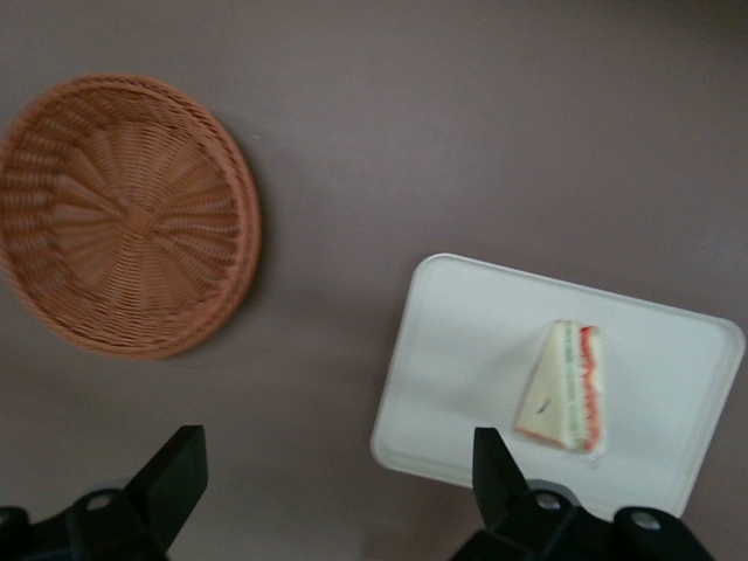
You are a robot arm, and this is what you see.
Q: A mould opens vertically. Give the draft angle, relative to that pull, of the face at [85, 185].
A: 89 deg
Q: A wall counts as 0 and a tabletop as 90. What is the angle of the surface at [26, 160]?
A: 32 deg
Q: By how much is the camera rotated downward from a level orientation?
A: 82 deg
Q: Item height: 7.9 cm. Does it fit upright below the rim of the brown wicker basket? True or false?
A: false
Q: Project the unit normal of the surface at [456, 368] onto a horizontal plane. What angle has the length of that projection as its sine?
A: 0 deg
